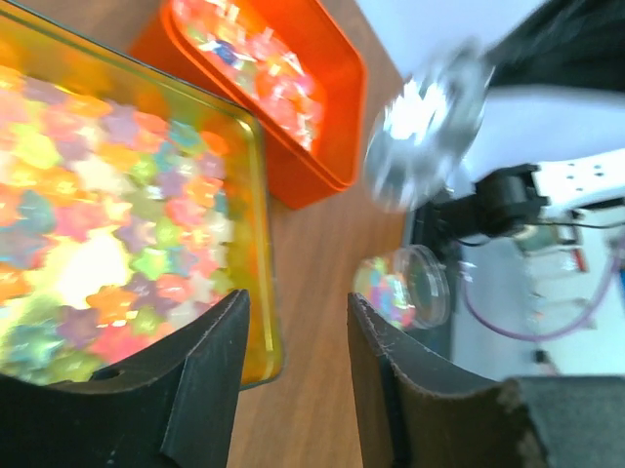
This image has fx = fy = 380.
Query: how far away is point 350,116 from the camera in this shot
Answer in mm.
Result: 387 mm.
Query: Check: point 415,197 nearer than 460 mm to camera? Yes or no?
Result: Yes.
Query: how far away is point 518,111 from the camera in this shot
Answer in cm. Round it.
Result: 73 cm.
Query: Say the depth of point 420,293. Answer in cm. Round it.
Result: 42 cm.
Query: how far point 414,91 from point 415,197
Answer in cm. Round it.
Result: 5 cm.
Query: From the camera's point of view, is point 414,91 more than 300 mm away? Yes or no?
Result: No.
